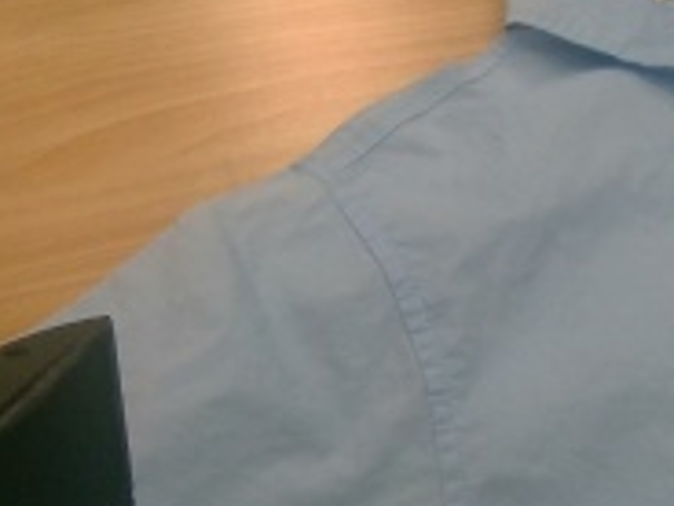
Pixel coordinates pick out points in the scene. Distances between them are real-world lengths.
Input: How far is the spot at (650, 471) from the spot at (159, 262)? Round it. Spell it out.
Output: Six inches
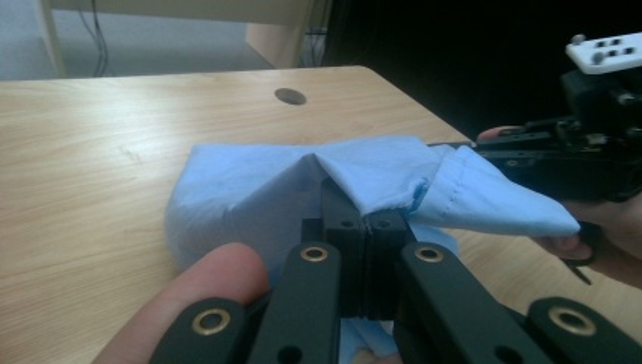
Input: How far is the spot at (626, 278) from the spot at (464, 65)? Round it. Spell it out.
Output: Forty-four inches
